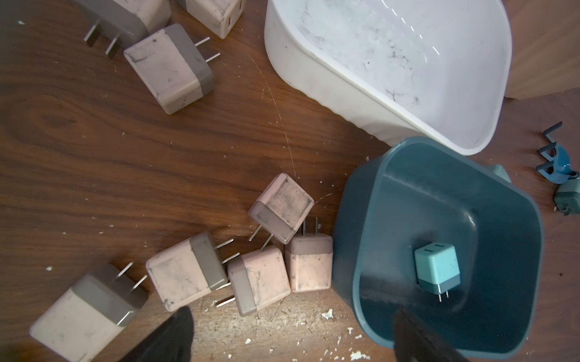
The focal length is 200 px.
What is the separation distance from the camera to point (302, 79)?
0.572ft

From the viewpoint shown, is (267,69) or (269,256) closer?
(269,256)

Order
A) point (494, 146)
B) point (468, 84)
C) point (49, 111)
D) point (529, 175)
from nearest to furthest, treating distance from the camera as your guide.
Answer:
point (49, 111)
point (468, 84)
point (494, 146)
point (529, 175)

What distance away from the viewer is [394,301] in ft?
0.773

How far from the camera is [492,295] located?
0.815 feet

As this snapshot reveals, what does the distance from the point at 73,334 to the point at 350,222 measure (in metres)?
0.203

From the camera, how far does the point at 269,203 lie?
16.6 cm

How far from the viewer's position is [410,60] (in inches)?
9.69

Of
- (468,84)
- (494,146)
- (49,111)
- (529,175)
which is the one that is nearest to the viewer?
(49,111)

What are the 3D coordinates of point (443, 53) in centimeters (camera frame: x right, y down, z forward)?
(18.9, -15.9, 25.0)

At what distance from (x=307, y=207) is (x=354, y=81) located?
0.323 ft

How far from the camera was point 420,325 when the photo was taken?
7.7 centimetres

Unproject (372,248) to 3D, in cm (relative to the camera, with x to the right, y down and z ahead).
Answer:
(9.3, 6.0, 23.0)

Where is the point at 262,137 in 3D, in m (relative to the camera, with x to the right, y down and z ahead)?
(-0.026, -0.048, 0.192)

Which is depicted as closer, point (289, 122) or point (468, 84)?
point (289, 122)

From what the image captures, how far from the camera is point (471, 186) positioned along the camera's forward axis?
22.0cm

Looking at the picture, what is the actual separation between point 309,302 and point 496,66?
0.300 m

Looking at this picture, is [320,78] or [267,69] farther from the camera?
[267,69]

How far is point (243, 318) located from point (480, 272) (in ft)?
0.996

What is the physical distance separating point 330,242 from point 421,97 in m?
0.209

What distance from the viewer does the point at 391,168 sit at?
0.721ft

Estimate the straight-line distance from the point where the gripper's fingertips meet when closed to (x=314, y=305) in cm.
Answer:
13.0

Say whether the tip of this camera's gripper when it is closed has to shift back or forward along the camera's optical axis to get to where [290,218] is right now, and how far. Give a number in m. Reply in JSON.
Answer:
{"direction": "forward", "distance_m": 0.076}

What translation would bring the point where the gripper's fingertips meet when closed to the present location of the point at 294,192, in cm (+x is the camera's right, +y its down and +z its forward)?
(0.4, -4.9, 7.9)

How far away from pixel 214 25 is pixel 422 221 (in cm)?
29.2

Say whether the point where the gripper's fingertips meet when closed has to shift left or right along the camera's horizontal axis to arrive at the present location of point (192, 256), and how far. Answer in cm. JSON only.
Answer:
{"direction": "left", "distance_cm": 7.1}

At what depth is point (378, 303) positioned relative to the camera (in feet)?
0.735
